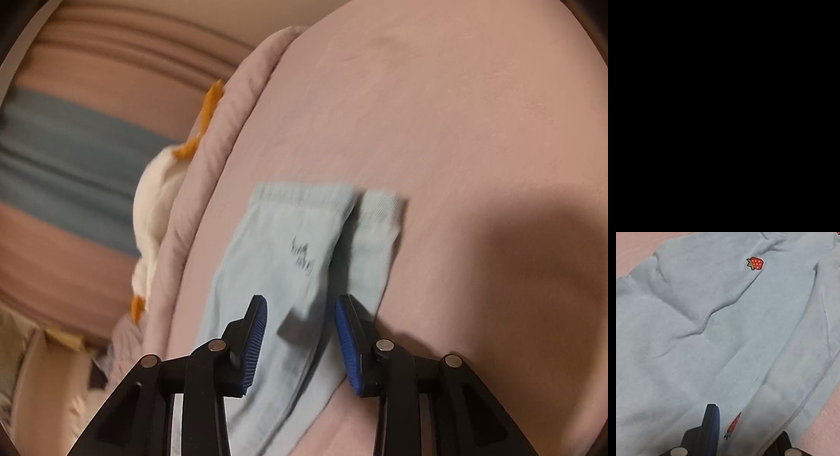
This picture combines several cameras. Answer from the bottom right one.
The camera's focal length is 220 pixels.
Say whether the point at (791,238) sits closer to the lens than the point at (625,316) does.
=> no
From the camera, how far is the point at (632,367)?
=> That's 14.0 cm.
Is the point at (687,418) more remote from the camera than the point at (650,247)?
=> no
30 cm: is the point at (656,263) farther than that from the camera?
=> no
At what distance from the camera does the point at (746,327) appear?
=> 15.1 cm.
